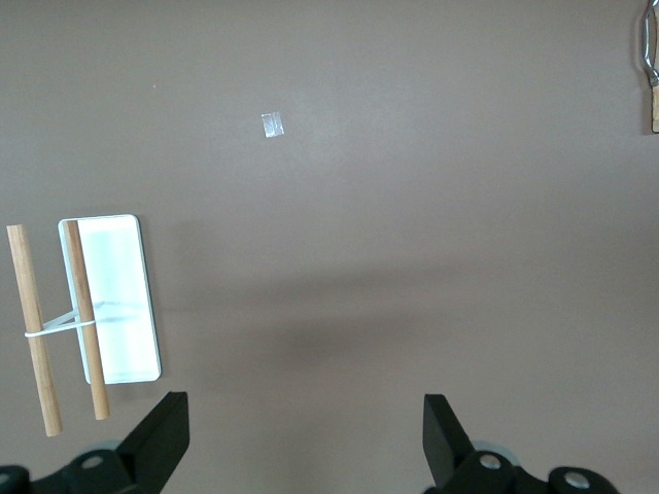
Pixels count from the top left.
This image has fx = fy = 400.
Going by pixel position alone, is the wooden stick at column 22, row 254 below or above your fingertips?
Above
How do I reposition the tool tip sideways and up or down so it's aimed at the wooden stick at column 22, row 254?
31.6cm to the left; 3.7cm up
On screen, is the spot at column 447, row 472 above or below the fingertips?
Below
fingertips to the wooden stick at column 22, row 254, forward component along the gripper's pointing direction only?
Roughly 25.4cm
